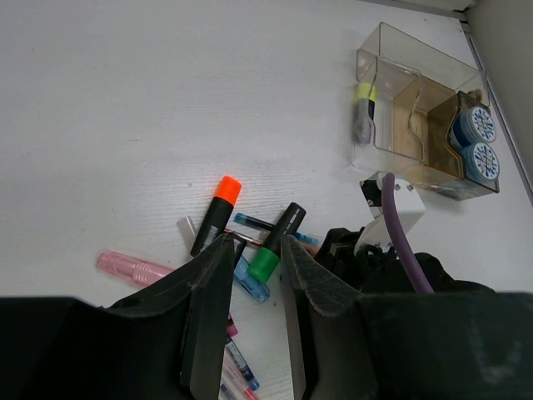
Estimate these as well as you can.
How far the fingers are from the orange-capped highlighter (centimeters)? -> 22.5
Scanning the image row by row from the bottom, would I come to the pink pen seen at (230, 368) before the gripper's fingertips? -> yes
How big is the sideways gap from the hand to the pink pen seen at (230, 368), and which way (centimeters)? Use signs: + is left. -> 3.5
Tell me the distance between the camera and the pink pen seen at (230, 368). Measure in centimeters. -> 34.0
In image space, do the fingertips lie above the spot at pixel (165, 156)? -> no
